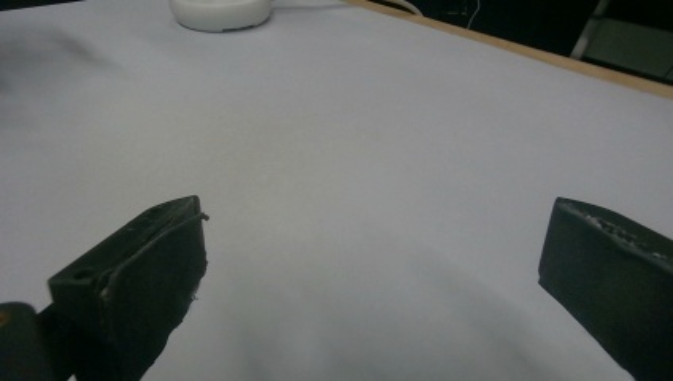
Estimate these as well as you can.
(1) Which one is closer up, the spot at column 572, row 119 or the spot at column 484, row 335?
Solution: the spot at column 484, row 335
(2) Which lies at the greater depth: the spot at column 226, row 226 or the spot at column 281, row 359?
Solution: the spot at column 226, row 226
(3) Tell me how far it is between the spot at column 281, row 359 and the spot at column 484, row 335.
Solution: 86 mm
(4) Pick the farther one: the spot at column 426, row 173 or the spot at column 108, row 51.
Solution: the spot at column 108, row 51
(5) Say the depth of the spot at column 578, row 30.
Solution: 1561 mm
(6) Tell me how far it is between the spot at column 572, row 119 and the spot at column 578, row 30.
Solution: 1711 mm
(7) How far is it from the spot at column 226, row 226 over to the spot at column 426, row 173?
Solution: 128 mm
